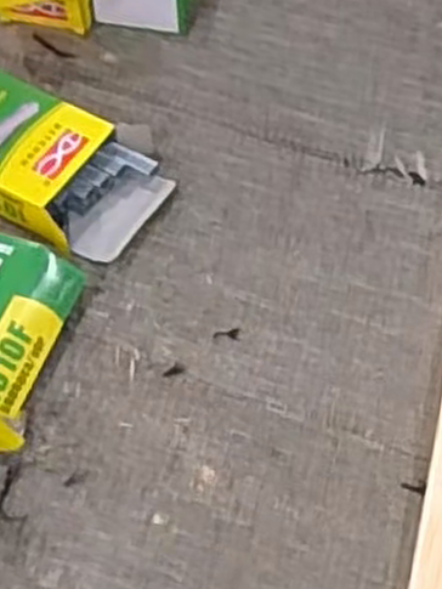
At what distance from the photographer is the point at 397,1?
69.2 cm

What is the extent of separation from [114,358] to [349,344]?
13.2 centimetres

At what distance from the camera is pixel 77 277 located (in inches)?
22.24

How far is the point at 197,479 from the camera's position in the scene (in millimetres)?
504

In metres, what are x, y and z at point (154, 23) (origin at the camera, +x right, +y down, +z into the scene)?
(-0.045, -0.184, 0.664)

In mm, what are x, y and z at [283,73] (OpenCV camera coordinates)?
(42, -149, 655)

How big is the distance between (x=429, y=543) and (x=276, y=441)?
0.312 feet

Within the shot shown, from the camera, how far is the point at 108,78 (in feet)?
2.142

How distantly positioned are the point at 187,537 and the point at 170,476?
0.109ft

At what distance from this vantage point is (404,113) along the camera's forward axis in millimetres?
638

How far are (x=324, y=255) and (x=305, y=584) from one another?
196 millimetres

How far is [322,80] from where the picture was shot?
65.0 centimetres

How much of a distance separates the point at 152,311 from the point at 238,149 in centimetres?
13.0

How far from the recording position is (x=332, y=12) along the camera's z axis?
0.684 m

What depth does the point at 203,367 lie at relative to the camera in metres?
0.539

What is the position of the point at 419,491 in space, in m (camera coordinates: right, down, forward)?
(0.103, 0.102, 0.499)

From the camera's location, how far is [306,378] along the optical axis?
536 mm

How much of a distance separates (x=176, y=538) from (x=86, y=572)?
0.154 feet
